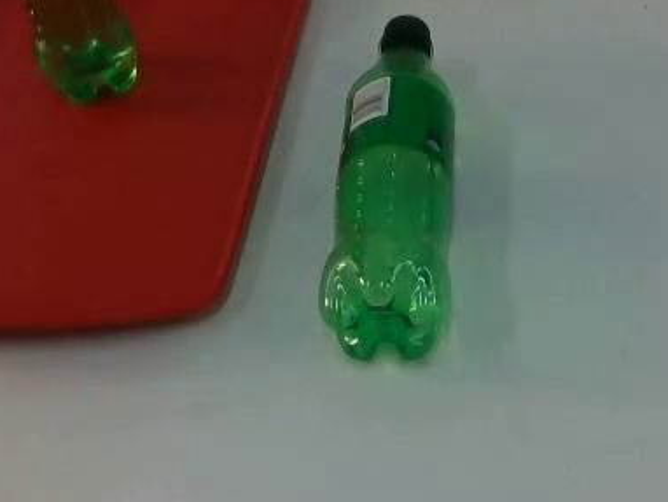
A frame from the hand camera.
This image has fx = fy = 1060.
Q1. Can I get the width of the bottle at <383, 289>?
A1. around 5.7 cm

